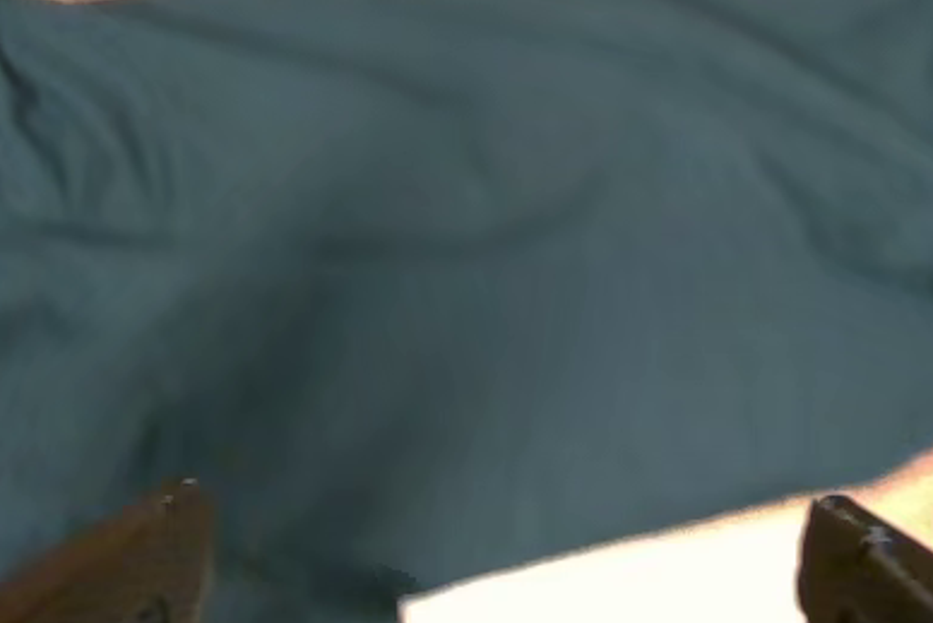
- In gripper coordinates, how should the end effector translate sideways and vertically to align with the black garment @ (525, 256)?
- 0.8 centimeters right, 10.1 centimeters down
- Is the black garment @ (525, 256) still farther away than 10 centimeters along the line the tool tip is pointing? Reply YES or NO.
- YES
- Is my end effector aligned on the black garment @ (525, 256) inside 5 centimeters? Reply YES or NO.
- NO
